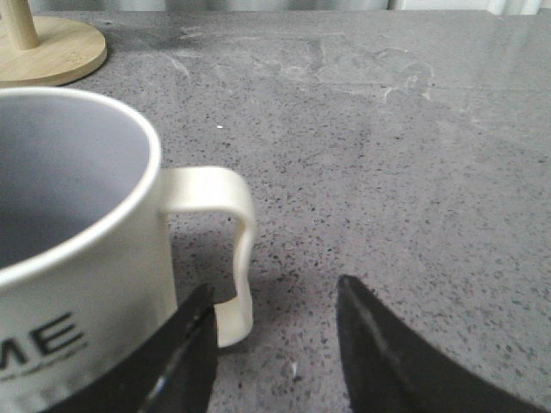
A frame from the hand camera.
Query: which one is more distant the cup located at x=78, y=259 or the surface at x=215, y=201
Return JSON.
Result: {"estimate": "surface at x=215, y=201"}
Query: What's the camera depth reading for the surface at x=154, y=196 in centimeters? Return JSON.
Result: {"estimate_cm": 10.3}
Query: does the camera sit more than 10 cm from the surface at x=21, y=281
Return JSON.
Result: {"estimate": false}
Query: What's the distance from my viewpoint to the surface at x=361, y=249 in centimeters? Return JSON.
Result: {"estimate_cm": 20.9}
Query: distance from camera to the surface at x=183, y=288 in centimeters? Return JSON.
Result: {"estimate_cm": 18.5}
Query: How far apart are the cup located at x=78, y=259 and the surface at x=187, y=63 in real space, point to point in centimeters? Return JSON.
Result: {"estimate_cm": 31.6}
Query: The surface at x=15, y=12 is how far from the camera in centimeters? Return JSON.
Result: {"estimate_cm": 32.4}
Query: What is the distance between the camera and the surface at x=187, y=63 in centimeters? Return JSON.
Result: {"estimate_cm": 37.0}
